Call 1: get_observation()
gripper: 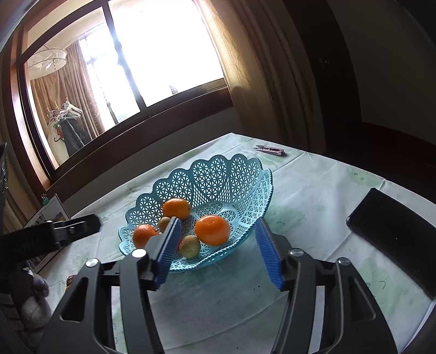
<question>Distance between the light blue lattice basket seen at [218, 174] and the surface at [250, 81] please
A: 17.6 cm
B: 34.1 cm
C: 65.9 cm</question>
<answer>C</answer>
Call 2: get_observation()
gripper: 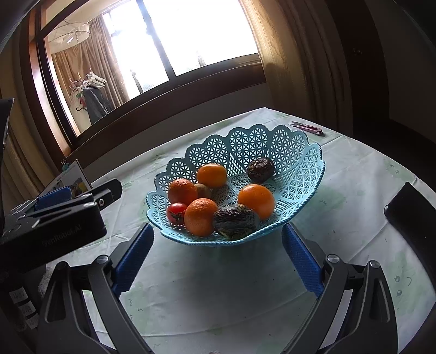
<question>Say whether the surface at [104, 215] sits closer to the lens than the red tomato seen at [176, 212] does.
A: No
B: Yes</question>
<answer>A</answer>
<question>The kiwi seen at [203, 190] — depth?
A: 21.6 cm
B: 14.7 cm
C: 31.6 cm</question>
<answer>A</answer>
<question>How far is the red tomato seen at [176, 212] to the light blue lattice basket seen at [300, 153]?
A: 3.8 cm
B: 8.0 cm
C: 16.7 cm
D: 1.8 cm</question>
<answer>C</answer>
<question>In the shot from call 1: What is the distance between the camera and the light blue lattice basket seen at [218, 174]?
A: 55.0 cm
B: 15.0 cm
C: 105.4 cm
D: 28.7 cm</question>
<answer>D</answer>
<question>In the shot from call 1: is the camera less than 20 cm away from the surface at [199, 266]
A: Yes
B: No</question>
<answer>A</answer>
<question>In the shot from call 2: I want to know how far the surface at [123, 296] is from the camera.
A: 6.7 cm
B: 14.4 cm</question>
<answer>B</answer>
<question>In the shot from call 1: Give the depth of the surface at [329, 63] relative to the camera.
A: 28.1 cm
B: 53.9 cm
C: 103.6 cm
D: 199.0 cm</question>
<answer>C</answer>
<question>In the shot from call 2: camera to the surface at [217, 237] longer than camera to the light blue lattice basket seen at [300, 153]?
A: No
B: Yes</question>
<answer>A</answer>
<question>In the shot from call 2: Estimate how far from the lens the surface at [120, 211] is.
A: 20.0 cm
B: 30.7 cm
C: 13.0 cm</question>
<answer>B</answer>
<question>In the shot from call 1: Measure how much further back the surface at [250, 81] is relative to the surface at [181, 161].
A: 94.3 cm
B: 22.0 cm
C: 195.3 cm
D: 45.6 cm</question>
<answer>B</answer>
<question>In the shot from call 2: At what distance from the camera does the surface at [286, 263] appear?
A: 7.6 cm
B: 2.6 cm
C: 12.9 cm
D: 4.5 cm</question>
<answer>C</answer>
